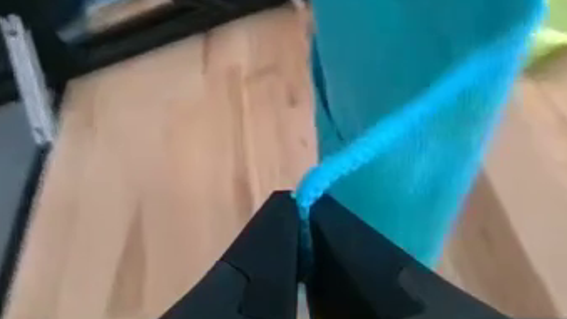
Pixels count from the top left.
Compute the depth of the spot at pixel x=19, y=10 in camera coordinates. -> The spot at pixel x=19, y=10 is at a depth of 59.9 centimetres.
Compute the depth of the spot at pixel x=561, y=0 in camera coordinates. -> The spot at pixel x=561, y=0 is at a depth of 46.0 centimetres.
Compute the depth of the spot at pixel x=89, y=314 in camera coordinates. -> The spot at pixel x=89, y=314 is at a depth of 41.9 centimetres.
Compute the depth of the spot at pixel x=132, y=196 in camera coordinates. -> The spot at pixel x=132, y=196 is at a depth of 49.2 centimetres.
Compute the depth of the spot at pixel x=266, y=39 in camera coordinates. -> The spot at pixel x=266, y=39 is at a depth of 58.8 centimetres.
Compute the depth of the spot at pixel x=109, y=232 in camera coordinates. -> The spot at pixel x=109, y=232 is at a depth of 46.9 centimetres.
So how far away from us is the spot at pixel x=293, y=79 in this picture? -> The distance from the camera to the spot at pixel x=293, y=79 is 52.9 centimetres.
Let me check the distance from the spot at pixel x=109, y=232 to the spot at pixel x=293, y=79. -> In the real scene, the spot at pixel x=109, y=232 and the spot at pixel x=293, y=79 are separated by 22.4 centimetres, point to point.
